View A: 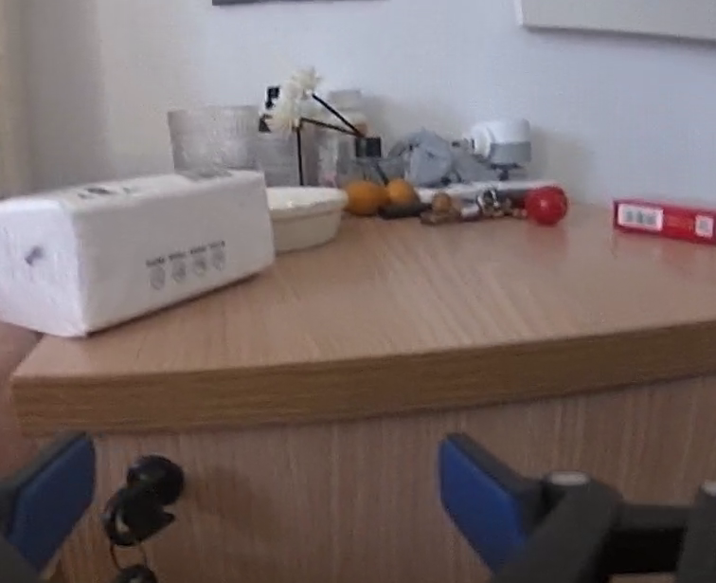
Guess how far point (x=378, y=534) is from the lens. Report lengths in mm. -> 288 mm
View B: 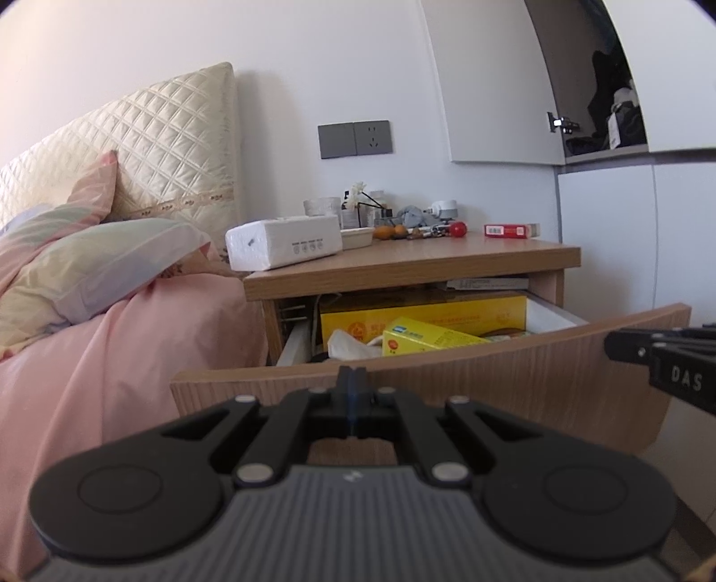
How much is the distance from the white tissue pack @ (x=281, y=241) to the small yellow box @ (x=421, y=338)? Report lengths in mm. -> 201 mm
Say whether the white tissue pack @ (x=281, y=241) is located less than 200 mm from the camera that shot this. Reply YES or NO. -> NO
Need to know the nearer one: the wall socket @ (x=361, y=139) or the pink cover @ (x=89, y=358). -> the pink cover
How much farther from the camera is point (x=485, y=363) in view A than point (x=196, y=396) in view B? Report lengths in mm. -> 109 mm
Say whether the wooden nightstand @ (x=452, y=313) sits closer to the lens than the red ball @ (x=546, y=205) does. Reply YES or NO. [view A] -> YES
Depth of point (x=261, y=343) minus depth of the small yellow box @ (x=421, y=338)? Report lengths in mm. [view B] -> 257 mm
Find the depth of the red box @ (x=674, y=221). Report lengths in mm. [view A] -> 445 mm
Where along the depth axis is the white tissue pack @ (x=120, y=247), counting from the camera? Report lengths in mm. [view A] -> 288 mm
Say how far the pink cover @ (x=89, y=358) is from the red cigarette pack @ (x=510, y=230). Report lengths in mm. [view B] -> 575 mm
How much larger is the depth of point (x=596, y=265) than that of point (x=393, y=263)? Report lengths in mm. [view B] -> 328 mm
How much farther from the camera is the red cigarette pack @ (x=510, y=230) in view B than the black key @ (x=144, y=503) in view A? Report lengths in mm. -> 243 mm
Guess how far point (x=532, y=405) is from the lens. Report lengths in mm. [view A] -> 282 mm
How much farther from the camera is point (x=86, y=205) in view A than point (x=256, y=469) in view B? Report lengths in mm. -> 213 mm
